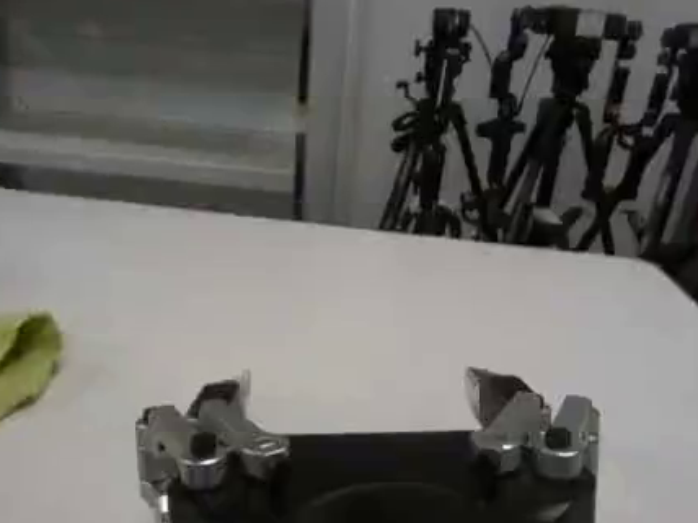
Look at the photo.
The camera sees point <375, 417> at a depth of 325 mm.
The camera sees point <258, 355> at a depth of 377 mm.
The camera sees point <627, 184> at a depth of 1288 mm.
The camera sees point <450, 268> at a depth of 547 mm.
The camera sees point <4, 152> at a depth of 1130 mm.
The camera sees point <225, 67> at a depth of 1379 mm.
